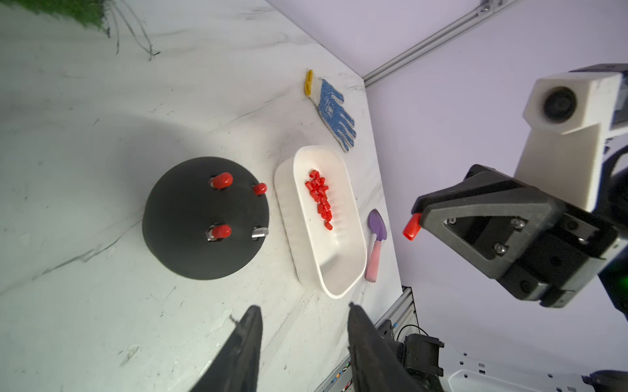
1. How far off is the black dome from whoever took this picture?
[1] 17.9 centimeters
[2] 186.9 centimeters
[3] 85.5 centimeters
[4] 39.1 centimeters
[1]
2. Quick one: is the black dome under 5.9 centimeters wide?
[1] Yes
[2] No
[2]
